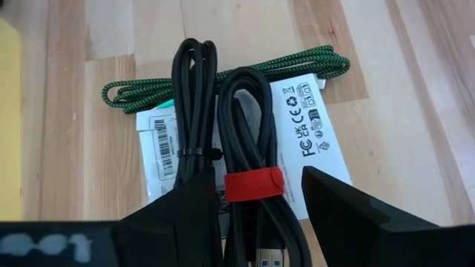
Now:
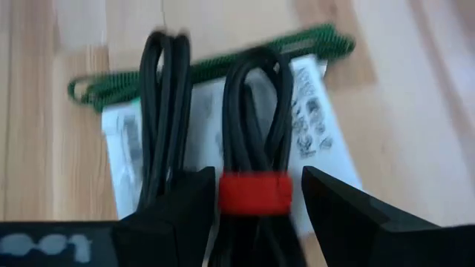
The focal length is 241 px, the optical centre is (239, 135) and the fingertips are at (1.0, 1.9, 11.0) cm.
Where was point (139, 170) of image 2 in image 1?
[168, 164]
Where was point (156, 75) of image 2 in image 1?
[189, 76]
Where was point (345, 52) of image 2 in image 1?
[341, 72]
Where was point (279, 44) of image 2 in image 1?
[284, 61]
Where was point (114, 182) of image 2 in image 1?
[146, 174]
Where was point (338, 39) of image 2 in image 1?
[334, 60]
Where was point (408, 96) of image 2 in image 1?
[394, 111]
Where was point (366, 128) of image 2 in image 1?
[357, 136]
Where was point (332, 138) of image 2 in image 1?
[328, 143]
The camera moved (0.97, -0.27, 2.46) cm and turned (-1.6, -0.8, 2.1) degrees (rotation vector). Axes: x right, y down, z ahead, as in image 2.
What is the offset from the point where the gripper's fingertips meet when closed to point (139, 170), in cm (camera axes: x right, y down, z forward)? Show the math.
In image 1: (168, 164)
Lens distortion: small
Without the rotation = (168, 164) rotated by (1.6, 0.8, -2.1) degrees = (173, 160)
Shift in x = 173 − 139 = 34 px
Pixels from centre = 173 − 239 = -66 px
Depth = (focal length × move right − pixels from centre × move ahead) ÷ shift = (241 × 0.97 − (-66) × 2.46) ÷ 34 = (233.77 − (-162.36)) ÷ 34 = 396.13 ÷ 34 = 11.7 cm
Right of the camera = (x − centre x) × depth ÷ focal length = (139 − 239) × 11.7 ÷ 241 = -4.9 cm
Down from the camera = (y − centre y) × depth ÷ focal length = (170 − 135) × 11.7 ÷ 241 = 1.7 cm
From the fingertips = (right, down, depth) − fingertips = (-4.9, 1.7, 11.7) − (1.0, 1.9, 11.0) = (-5.9, -0.2, 0.7) cm
Would closing now pinch that exact spot? no
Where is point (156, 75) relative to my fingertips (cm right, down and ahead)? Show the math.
In image 1: (189, 76)
Lens distortion: small
Without the rotation = (189, 76) rotated by (1.6, 0.8, -2.1) degrees = (190, 71)
Shift in x = 190 − 156 = 34 px
Pixels from centre = 190 − 239 = -49 px
Depth = (focal length × move right − pixels from centre × move ahead) ÷ shift = (241 × 0.97 − (-49) × 2.46) ÷ 34 = (233.77 − (-120.54)) ÷ 34 = 354.31 ÷ 34 = 10.4 cm
Right of the camera = (x − centre x) × depth ÷ focal length = (156 − 239) × 10.4 ÷ 241 = -3.6 cm
Down from the camera = (y − centre y) × depth ÷ focal length = (75 − 135) × 10.4 ÷ 241 = -2.6 cm
From the fingertips = (right, down, depth) − fingertips = (-3.6, -2.6, 10.4) − (1.0, 1.9, 11.0) = (-4.6, -4.5, -0.6) cm
Would closing now pinch that exact spot? no
